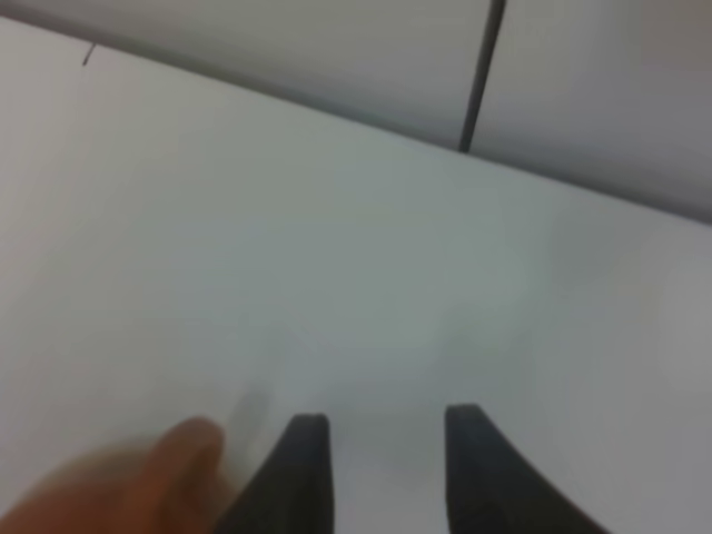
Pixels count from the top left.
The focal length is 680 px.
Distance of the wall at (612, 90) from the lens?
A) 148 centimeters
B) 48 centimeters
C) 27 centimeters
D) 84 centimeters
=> C
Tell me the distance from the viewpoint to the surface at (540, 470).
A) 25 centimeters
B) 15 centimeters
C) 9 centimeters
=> A
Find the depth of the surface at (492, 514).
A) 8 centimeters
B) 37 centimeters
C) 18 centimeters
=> A
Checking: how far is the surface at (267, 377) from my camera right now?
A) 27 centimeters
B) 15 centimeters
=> A
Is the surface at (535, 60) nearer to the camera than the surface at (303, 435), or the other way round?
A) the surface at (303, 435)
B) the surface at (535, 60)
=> A
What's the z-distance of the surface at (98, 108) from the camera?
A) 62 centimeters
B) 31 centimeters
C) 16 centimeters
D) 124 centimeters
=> B
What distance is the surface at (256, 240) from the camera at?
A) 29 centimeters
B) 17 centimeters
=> A
